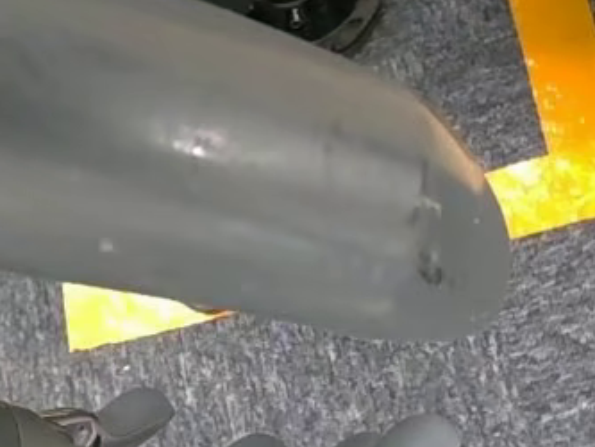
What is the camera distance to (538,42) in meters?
0.706

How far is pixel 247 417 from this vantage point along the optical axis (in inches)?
28.27

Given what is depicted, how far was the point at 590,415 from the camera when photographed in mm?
628

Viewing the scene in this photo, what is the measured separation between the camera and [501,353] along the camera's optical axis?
65.9cm

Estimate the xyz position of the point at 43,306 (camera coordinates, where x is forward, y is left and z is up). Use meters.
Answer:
(0.814, 0.274, -0.090)

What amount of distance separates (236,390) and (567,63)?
421 mm

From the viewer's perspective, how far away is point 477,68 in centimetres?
71.7

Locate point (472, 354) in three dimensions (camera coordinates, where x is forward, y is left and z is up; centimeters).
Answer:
(66.5, -14.9, -11.3)

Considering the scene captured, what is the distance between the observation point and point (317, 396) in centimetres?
70.1

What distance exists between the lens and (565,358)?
0.642 metres

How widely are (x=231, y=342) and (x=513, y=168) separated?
0.999ft

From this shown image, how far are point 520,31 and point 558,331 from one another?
27.1cm

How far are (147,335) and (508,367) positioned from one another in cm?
34.9

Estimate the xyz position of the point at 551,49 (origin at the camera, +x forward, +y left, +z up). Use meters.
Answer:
(0.701, -0.224, 0.154)

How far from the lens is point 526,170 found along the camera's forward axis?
2.248 feet

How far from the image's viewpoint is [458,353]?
0.668 meters

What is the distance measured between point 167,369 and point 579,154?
430mm
